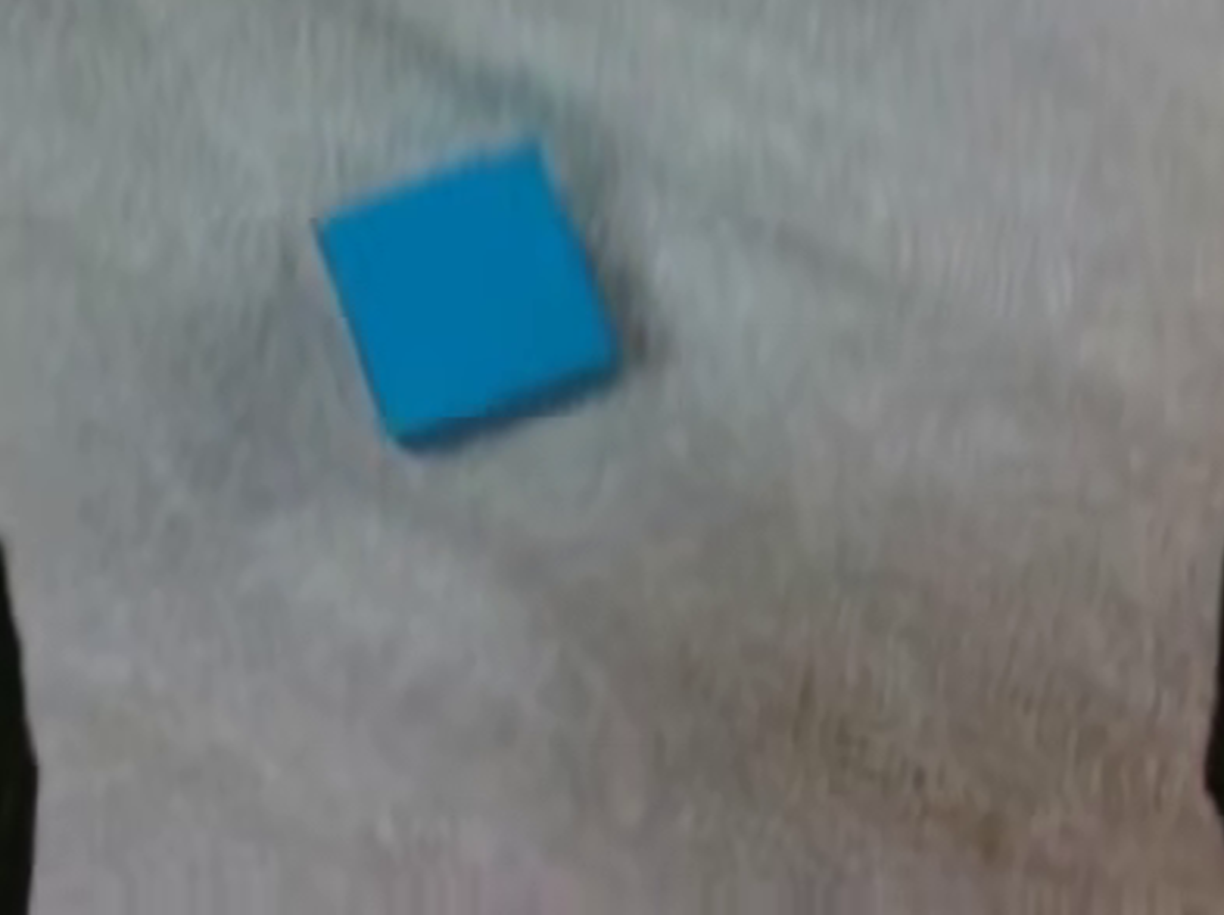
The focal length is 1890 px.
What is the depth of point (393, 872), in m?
0.328
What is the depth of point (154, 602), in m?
0.340
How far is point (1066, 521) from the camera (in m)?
0.328
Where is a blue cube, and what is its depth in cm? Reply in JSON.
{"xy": [462, 269], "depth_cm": 30.9}
